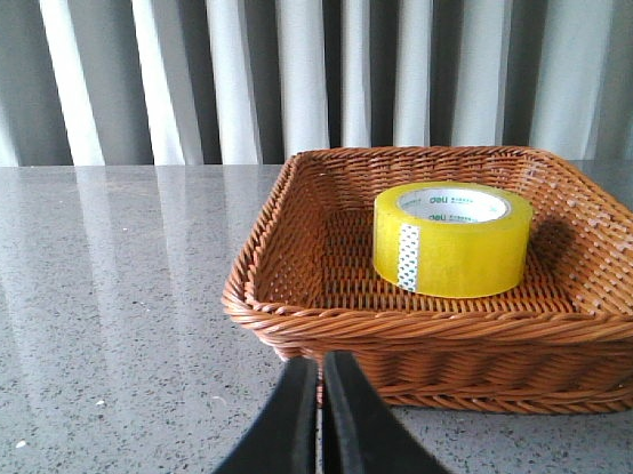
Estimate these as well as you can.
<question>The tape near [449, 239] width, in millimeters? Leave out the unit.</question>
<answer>106</answer>
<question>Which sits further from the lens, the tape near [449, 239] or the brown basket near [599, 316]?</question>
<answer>tape</answer>
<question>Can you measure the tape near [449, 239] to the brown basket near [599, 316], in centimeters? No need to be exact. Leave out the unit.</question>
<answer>13</answer>
